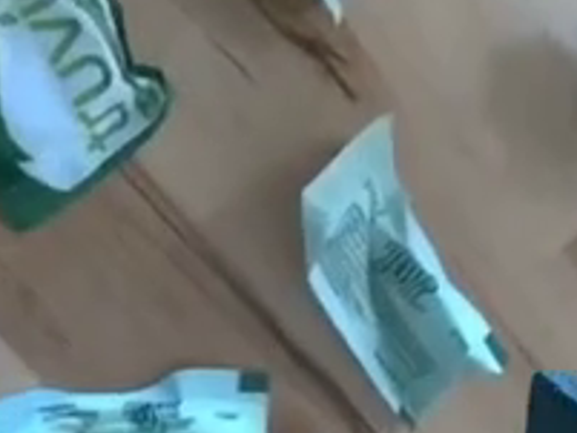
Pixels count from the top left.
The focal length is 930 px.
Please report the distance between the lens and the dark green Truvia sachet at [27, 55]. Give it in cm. 15.6
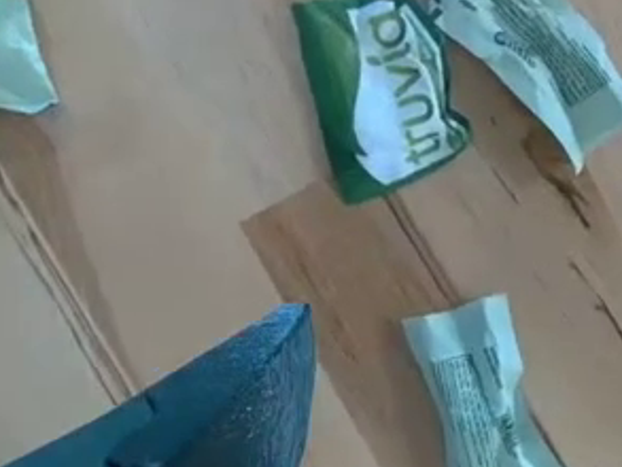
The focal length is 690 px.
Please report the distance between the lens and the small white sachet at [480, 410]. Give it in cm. 17.9
